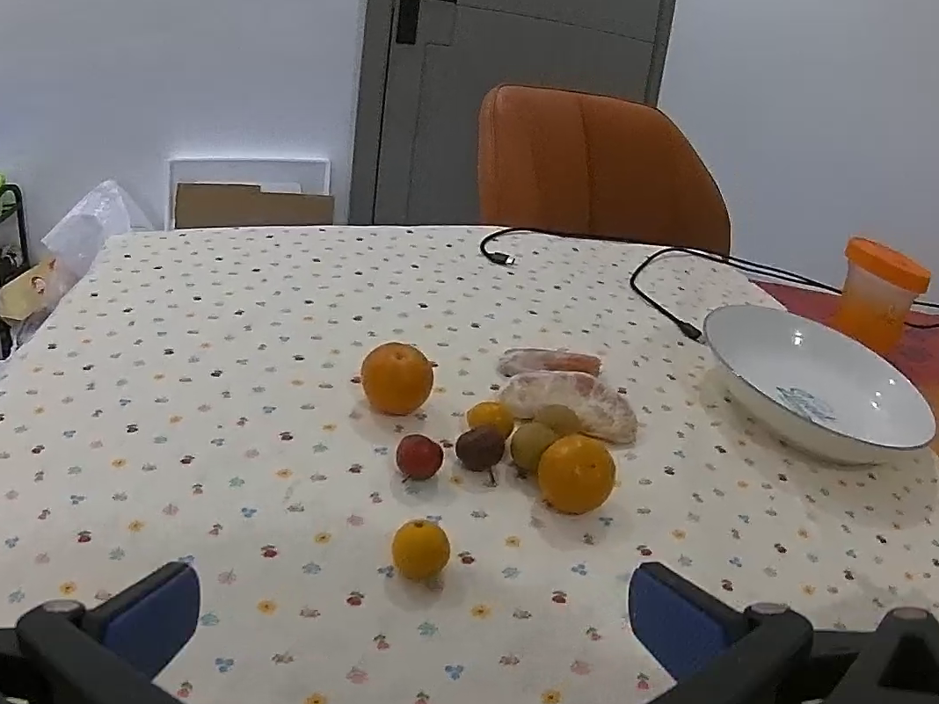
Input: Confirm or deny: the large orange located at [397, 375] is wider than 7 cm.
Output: no
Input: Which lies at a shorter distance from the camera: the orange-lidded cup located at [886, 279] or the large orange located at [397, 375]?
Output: large orange
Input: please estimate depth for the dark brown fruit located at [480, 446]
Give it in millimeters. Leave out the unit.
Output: 341
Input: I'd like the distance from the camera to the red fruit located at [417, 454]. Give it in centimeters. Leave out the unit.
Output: 32.9
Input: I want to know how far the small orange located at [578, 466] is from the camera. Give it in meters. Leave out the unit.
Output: 0.314
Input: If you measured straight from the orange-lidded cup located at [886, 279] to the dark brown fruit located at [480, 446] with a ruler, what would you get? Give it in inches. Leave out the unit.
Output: 19.6
